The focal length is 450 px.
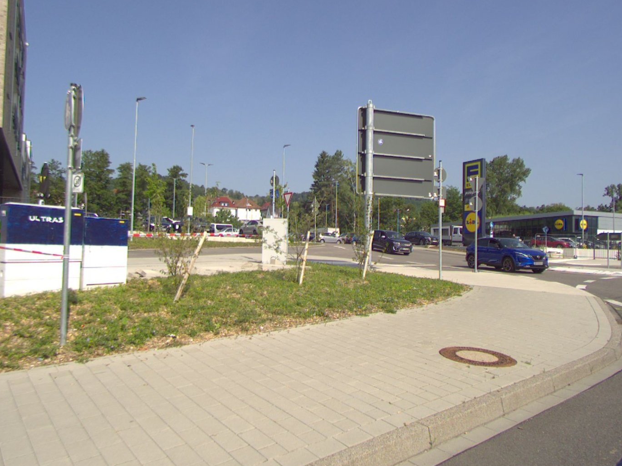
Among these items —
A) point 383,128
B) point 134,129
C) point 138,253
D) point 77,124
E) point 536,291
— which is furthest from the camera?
point 134,129

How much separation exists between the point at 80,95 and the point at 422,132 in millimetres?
13434

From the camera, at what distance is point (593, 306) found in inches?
362

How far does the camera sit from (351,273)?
11.8 meters

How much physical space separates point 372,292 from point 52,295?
18.0 feet

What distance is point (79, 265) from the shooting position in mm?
7242

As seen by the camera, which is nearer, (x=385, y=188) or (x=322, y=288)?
(x=322, y=288)

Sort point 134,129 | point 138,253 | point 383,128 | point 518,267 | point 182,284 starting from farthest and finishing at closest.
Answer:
point 134,129
point 518,267
point 138,253
point 383,128
point 182,284

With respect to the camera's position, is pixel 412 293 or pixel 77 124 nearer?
pixel 77 124

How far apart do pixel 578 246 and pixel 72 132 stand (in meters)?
51.5

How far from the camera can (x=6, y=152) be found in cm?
2618

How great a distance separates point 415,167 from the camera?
53.4ft

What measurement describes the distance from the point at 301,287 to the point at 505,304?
12.4 ft

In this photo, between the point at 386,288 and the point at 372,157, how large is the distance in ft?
23.1

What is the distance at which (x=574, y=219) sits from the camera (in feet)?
268

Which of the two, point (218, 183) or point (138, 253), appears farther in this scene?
point (138, 253)

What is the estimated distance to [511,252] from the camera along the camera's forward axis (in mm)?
21450

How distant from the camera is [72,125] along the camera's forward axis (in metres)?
4.67

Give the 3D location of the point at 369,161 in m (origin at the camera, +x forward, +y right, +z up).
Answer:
(15.24, 1.97, 2.33)

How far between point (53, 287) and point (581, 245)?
5197cm

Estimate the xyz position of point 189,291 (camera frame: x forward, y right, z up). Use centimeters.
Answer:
(767, -210, -96)

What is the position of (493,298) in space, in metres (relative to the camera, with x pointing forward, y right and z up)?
(9.16, 3.60, -1.23)

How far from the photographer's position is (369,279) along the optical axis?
1091cm
